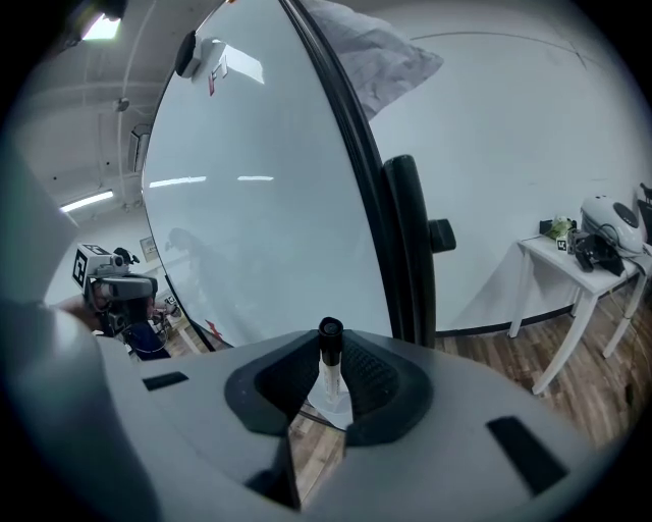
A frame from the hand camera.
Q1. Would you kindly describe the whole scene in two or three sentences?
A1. This is a wide-angle view of an indoor room with white walls and a wood-look floor. A large glossy white board with a black frame tilts across the middle, and a white table with several items on it stands to the right. Part of a grey gripper with dark jaw pads fills the bottom of the view.

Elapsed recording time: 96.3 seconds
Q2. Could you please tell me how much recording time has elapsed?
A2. The elapsed recording time is 96.3 seconds.

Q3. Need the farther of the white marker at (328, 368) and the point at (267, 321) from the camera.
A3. The point at (267, 321)

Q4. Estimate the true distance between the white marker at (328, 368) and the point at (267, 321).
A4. 7.0 in

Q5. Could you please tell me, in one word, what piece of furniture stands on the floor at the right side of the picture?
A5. Table

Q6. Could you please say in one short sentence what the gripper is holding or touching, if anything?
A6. The gripper appears to be holding an upright marker-like object with a black top and a pale lower part.

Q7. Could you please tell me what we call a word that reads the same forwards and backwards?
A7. A word that reads the same in both directions is called a palindrome.

